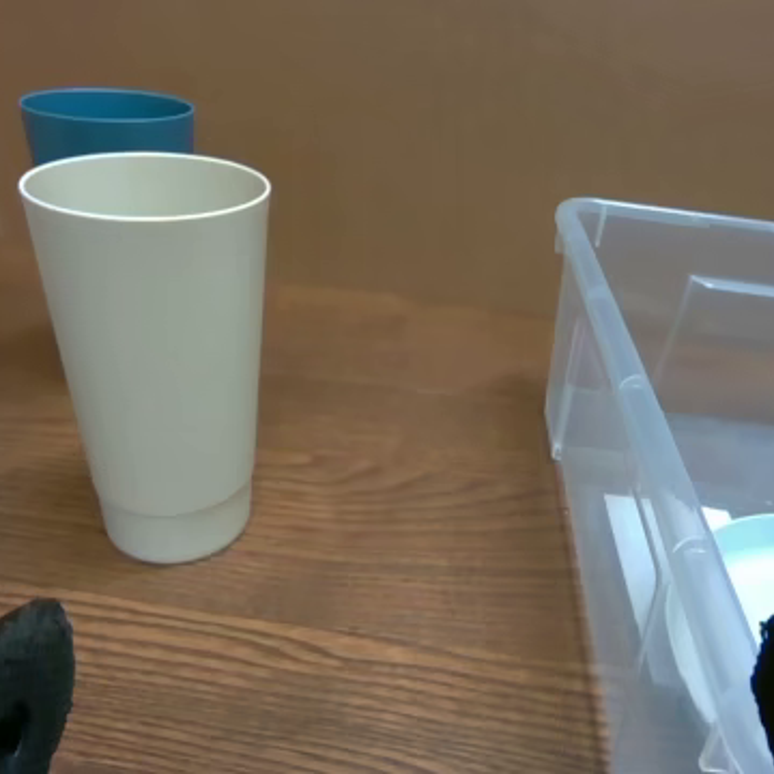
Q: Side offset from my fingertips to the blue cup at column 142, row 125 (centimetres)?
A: Roughly 14.0cm left for the blue cup at column 142, row 125.
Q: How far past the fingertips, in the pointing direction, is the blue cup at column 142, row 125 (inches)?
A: The blue cup at column 142, row 125 is 11.9in ahead.
